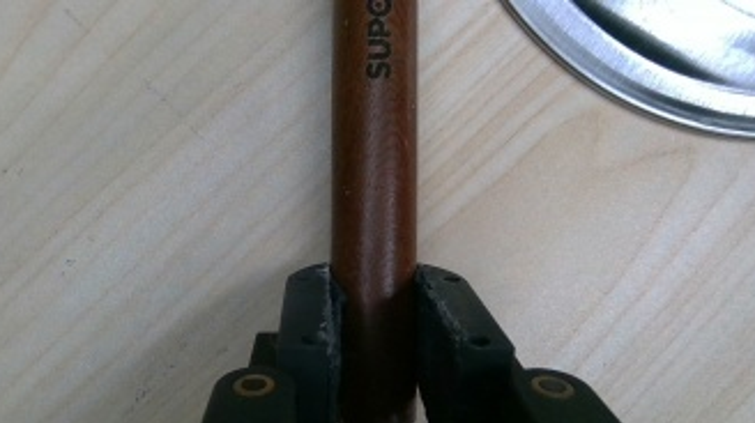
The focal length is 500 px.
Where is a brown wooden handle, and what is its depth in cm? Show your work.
Pixel: (374, 56)
Opposite edges: (334, 217), (415, 217)
Apparent size = 415 - 334 = 81 px
Real size ≈ 1.5 cm
Depth = focal length · real size / apparent size = 500 · 1.5 / 81 = 9.3 cm
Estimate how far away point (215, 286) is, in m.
0.116
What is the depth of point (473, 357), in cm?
7.2
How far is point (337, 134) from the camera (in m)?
0.092
